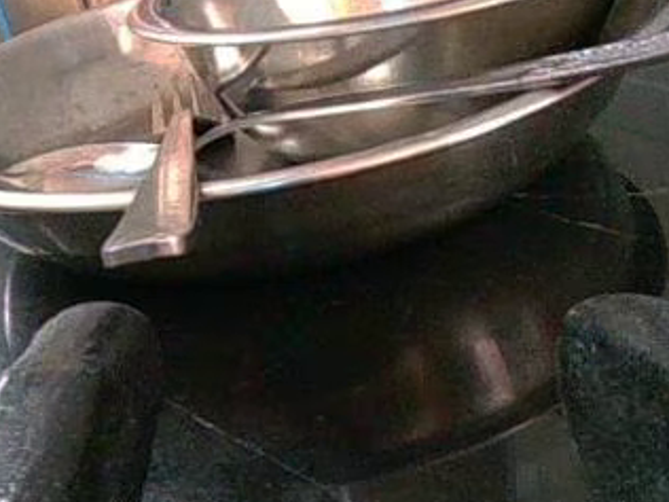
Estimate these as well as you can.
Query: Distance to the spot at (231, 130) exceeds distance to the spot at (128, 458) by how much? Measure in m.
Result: 0.128 m
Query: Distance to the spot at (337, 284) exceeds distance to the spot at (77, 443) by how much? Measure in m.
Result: 0.113 m
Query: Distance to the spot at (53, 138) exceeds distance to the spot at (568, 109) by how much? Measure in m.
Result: 0.090 m
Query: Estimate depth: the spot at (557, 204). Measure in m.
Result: 0.189 m
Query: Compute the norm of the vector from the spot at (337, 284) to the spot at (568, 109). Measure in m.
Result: 0.057 m
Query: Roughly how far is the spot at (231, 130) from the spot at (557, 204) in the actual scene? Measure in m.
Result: 0.077 m
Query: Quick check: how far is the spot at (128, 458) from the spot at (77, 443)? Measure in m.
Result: 0.014 m
